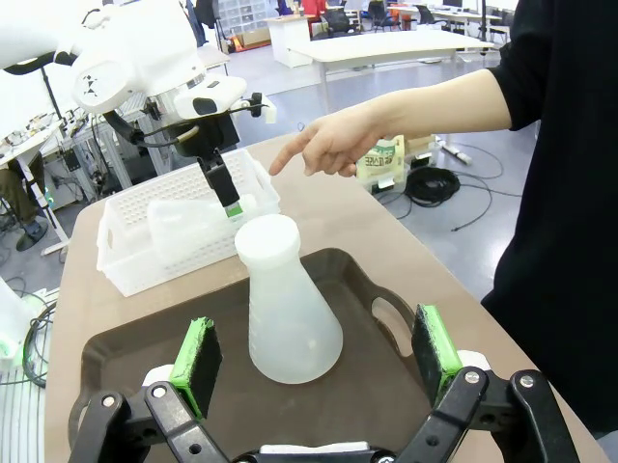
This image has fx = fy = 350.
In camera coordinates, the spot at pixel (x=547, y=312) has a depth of 33 cm.
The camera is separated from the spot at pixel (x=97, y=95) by 34 cm.
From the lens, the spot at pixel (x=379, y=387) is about 33 cm away.
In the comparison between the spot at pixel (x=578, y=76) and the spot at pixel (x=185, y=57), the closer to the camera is the spot at pixel (x=578, y=76).
